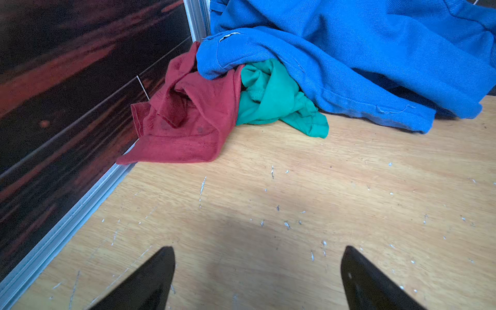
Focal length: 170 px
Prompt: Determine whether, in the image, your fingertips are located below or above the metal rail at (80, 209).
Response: below

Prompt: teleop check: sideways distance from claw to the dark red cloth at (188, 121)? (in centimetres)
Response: left by 8.9

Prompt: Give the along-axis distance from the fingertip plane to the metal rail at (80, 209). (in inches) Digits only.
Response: 4.1

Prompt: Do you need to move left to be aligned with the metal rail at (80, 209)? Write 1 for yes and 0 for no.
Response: 1

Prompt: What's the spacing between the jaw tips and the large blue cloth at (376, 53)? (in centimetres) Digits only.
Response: 25.8

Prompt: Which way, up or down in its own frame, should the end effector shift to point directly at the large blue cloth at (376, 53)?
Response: up

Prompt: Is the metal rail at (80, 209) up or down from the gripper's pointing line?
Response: down

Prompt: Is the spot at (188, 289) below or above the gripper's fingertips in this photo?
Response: below

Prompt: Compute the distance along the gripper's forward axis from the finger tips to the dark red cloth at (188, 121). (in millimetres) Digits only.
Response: 192

